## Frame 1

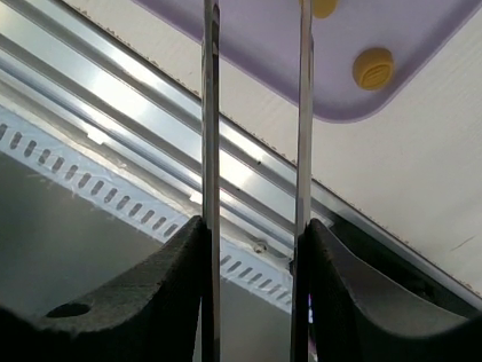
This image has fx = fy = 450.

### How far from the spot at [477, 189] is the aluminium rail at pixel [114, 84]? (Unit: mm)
approximately 267 mm

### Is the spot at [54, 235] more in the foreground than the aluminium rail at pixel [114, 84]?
no

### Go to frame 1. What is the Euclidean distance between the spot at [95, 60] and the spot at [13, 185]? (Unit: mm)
approximately 134 mm

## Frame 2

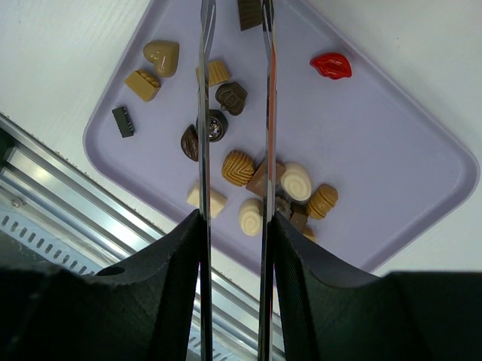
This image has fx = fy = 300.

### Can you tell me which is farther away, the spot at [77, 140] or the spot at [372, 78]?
the spot at [77, 140]

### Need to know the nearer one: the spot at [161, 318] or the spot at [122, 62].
the spot at [161, 318]

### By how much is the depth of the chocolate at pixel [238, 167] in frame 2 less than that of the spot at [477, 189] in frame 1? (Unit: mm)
62 mm

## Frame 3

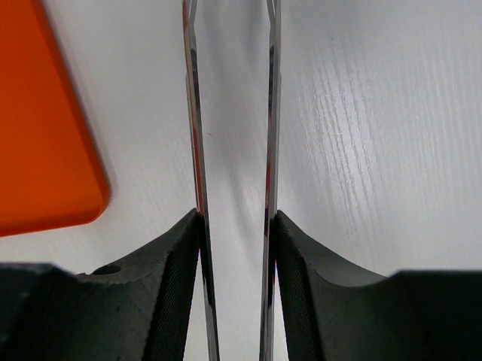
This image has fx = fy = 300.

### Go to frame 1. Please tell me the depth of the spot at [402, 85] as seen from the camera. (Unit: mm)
approximately 262 mm

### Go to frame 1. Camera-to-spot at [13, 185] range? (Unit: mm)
approximately 355 mm

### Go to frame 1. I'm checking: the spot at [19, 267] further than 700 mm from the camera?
no

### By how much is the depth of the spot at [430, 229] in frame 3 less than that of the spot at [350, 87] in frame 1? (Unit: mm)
68 mm

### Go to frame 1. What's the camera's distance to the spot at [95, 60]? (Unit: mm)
approximately 288 mm

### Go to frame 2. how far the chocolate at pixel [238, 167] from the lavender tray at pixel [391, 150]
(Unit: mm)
approximately 135 mm

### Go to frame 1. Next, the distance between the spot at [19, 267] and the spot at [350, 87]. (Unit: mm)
approximately 332 mm

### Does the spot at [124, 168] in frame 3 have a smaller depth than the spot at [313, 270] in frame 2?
no

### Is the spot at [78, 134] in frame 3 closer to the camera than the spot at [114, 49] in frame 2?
yes

